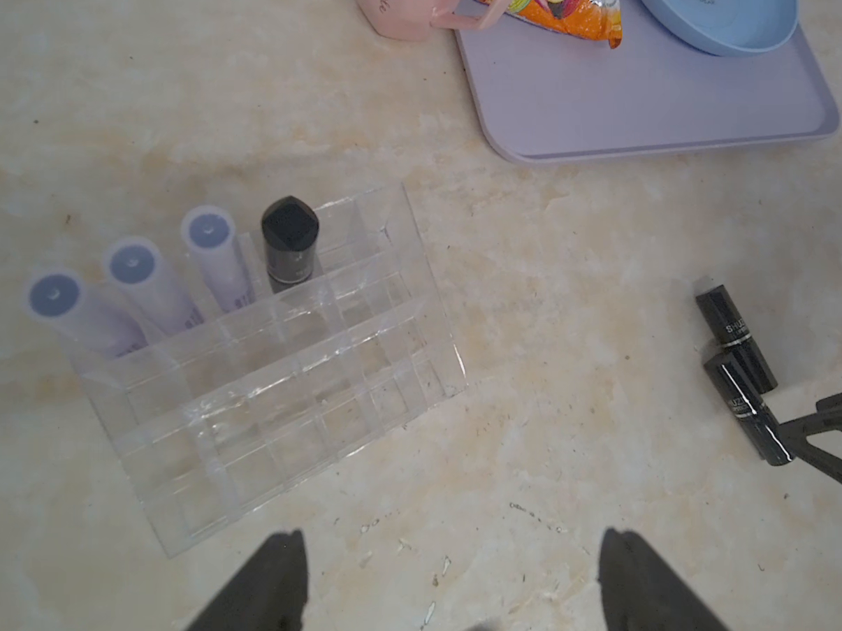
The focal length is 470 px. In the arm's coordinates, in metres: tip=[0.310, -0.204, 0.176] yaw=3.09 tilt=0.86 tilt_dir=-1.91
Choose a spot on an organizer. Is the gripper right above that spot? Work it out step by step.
Organizer: at (262, 415)
Going straight down, the gripper lands at: (341, 494)
Gap right in the picture ≈ -0.042 m
Gap up in the picture ≈ 0.035 m
Picture right, in the arm's axes = (cos(yaw), sin(yaw)) = (cos(3.09), sin(3.09)) = (-0.999, 0.052)
Picture up, in the arm's axes = (-sin(yaw), cos(yaw)) = (-0.052, -0.999)
Move = gap right · picture right + gap up · picture up = -0.042 · (-0.999, 0.052) + 0.035 · (-0.052, -0.999) = (0.040, -0.037) m
Goal = tip + move = (0.310, -0.204) + (0.040, -0.037) = (0.350, -0.241) m
Length of the move = √(0.040² + (-0.037)²) = 0.054 m
Lined up (within 0.02 m)? 0.054 ≥ 0.02, so no
